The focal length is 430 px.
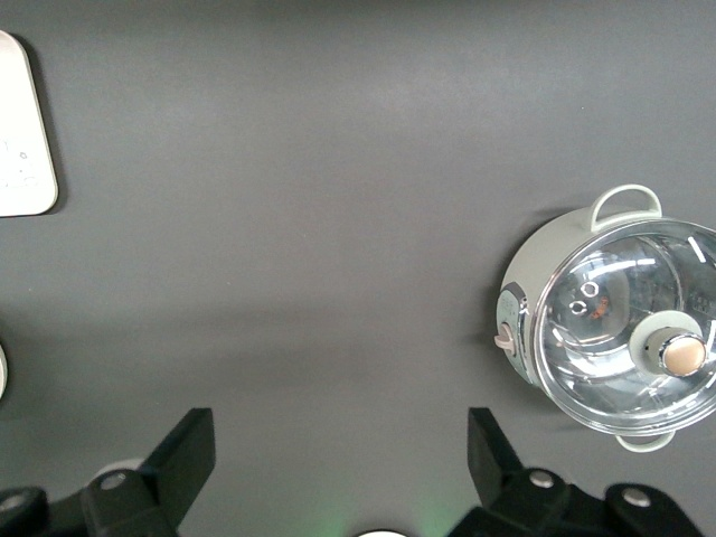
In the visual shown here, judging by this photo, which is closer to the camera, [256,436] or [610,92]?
[610,92]

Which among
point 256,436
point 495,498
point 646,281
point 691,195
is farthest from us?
point 256,436

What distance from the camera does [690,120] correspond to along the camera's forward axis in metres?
0.530

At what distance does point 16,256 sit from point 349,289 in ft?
1.510

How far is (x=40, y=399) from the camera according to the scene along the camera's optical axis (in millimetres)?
638

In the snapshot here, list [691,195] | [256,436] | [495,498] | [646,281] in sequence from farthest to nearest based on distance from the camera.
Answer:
[256,436], [691,195], [646,281], [495,498]

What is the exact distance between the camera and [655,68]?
51.8 centimetres

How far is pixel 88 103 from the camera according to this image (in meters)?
0.542

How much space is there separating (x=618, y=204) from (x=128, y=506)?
609 millimetres

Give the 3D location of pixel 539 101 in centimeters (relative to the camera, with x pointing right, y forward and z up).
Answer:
(22.0, 53.0, 20.8)

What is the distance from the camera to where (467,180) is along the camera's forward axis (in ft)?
1.816

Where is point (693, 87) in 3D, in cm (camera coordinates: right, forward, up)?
(40.4, 52.2, 22.2)

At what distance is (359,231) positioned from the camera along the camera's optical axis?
0.571 meters

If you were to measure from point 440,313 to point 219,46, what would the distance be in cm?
44.1

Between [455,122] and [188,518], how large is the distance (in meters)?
0.713

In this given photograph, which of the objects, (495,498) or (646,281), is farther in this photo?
(646,281)

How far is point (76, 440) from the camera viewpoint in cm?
65.2

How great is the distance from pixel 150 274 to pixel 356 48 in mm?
400

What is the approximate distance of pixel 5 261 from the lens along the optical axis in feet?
1.938

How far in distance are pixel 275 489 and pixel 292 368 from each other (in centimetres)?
20.6

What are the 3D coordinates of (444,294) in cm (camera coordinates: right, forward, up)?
(11.4, 58.8, -3.3)

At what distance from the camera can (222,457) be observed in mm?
653

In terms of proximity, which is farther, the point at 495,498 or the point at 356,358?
the point at 356,358
